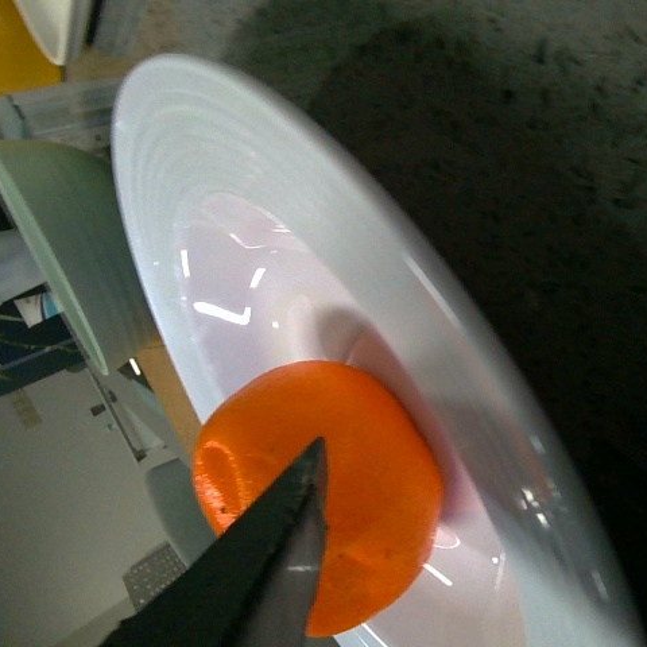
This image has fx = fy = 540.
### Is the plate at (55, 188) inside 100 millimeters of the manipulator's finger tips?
No.

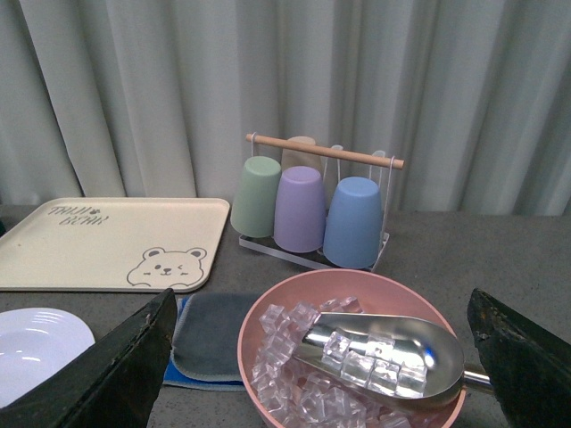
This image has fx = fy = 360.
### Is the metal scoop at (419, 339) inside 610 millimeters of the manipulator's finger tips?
Yes.

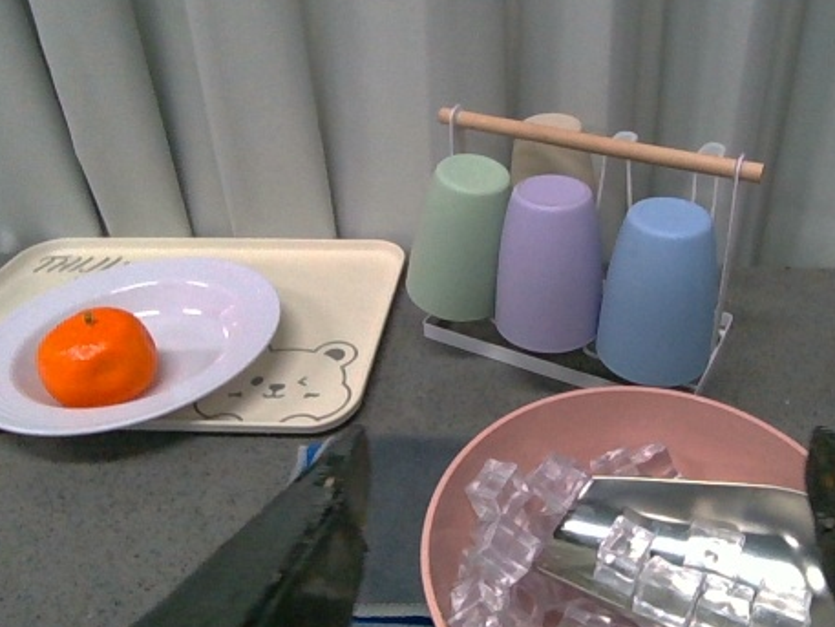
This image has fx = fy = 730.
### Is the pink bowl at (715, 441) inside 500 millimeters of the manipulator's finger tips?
Yes.

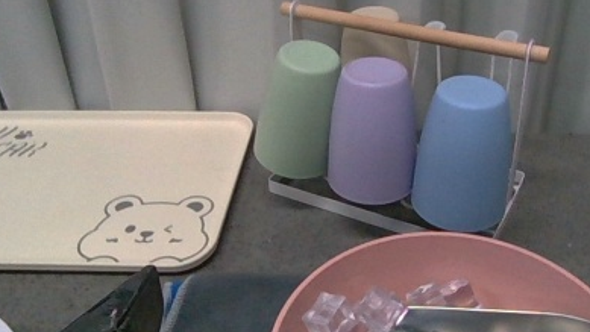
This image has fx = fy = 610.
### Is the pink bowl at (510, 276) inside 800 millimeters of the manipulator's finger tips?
Yes.

